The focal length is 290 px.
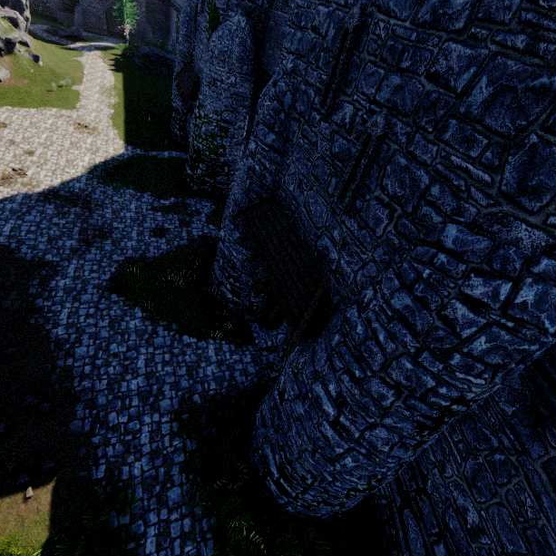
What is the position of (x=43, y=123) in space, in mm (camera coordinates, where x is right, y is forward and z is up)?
(-18005, 22038, 11798)

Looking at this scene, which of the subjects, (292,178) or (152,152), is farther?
(152,152)

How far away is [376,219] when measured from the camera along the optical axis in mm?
6143

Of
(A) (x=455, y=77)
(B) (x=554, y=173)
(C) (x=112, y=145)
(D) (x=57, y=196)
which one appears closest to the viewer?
(B) (x=554, y=173)

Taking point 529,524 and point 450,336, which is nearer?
point 450,336

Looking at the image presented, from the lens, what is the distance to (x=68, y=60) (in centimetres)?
3428

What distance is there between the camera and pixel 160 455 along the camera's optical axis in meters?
9.37

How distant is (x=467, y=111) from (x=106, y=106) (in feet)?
110

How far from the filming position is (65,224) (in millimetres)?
15306

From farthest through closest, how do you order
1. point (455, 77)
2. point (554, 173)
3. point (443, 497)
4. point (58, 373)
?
point (58, 373) > point (443, 497) > point (455, 77) > point (554, 173)

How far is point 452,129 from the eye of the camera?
181 inches

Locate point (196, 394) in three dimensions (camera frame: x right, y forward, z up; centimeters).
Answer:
(-313, 1104, -445)

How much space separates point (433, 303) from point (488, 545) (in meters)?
5.96

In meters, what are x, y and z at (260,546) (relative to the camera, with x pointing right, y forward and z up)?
(-0.51, 8.48, -7.89)

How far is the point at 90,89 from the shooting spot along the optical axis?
29794 millimetres

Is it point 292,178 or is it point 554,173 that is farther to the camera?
point 292,178

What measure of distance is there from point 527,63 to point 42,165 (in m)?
23.7

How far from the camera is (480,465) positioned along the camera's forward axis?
6.69m

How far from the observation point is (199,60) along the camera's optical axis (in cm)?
2017

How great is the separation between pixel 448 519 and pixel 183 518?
7.21 m

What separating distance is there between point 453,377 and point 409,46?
5.76 m

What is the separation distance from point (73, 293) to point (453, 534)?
1549 cm

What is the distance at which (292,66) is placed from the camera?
8.78 m
